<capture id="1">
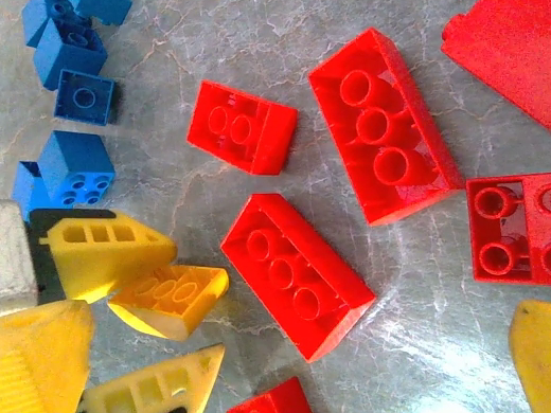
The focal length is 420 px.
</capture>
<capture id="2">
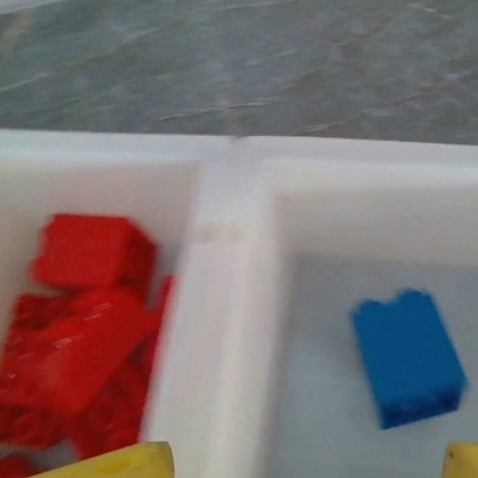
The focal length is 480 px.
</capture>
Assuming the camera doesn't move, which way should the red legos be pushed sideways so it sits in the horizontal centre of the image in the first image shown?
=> left
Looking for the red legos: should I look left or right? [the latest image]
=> left
